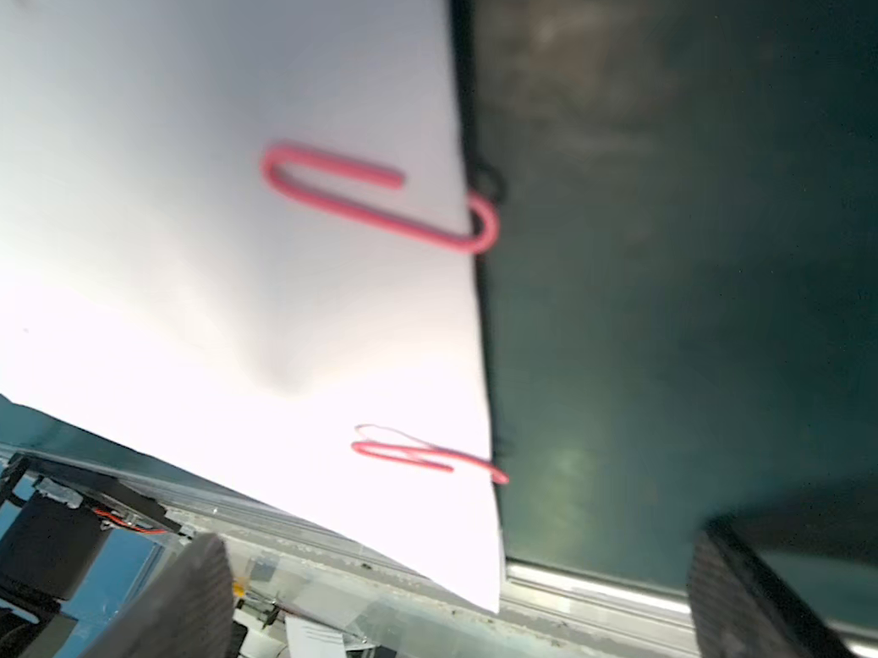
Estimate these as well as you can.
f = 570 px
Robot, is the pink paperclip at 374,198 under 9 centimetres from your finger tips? Yes
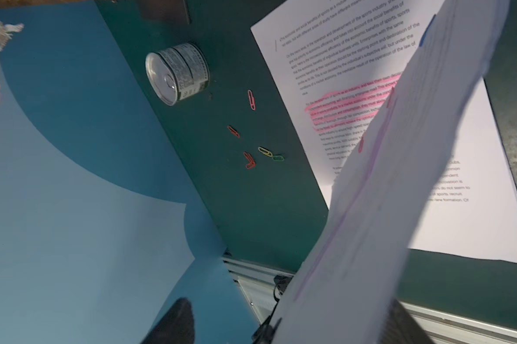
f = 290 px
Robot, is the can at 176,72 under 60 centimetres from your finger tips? Yes
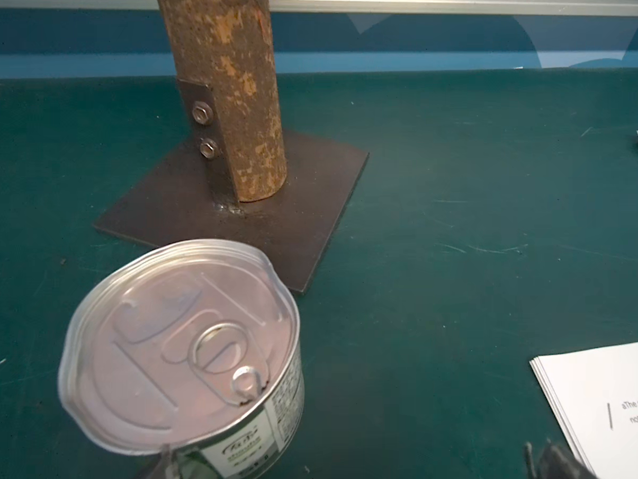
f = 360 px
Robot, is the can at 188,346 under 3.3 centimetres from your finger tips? No
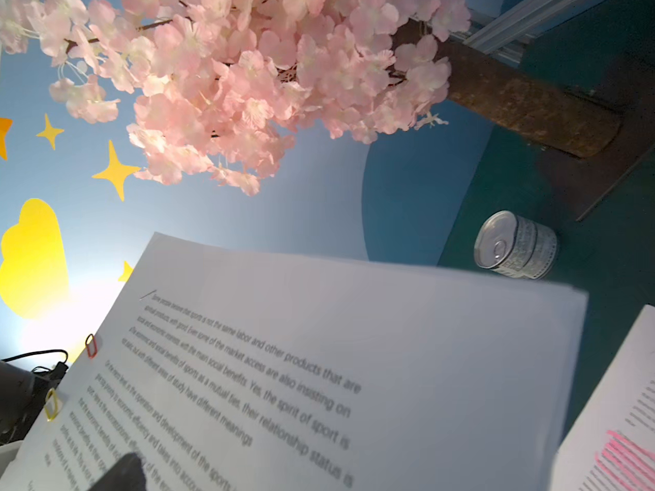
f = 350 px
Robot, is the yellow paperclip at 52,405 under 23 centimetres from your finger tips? Yes
